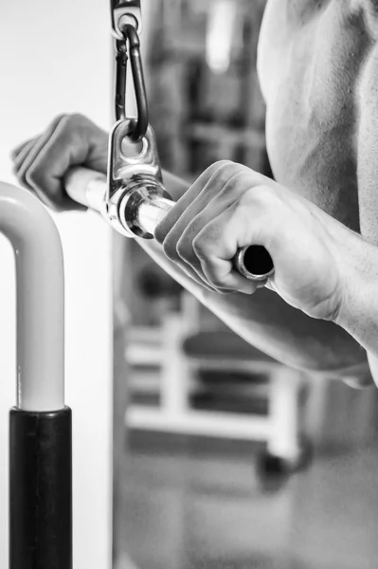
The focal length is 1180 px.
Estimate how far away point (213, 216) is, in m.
0.705
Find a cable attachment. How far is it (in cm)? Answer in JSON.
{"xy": [135, 183], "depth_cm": 84.2}
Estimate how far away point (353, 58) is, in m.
1.016
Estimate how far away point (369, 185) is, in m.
0.974
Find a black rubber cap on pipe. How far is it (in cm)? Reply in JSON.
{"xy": [40, 490], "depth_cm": 72.9}
